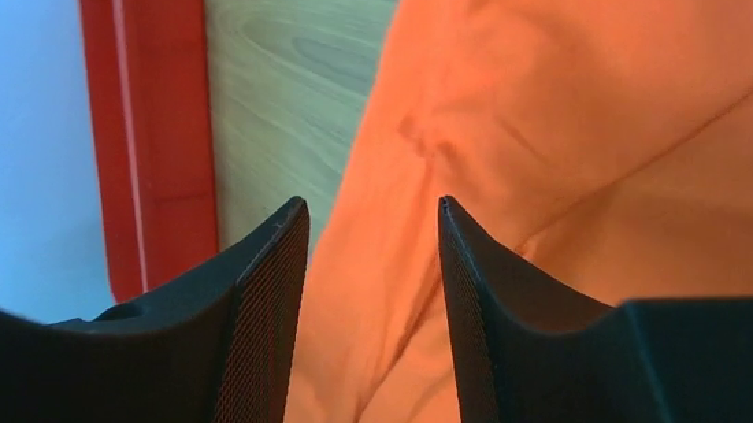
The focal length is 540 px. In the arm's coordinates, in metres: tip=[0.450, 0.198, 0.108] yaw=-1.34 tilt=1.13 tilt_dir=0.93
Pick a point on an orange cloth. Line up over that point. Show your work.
Orange cloth: pixel (603, 67)
Where the gripper would land: (553, 174)
Error right in the picture ≈ 0.022 m
Error up in the picture ≈ 0.038 m
Picture right, in the arm's axes = (cos(yaw), sin(yaw)) = (cos(-1.34), sin(-1.34)) = (0.229, -0.973)
Picture up, in the arm's axes = (-sin(yaw), cos(yaw)) = (0.973, 0.229)
Move = error right × picture right + error up × picture up = 0.022 × (0.229, -0.973) + 0.038 × (0.973, 0.229) = (0.042, -0.013) m
Target = tip + move = (0.450, 0.198) + (0.042, -0.013) = (0.492, 0.185) m
Length of the move = √(0.042² + (-0.013)²) = 0.044 m
Lined up to begin with (within 0.02 m)? 0.044 ≥ 0.02, so no
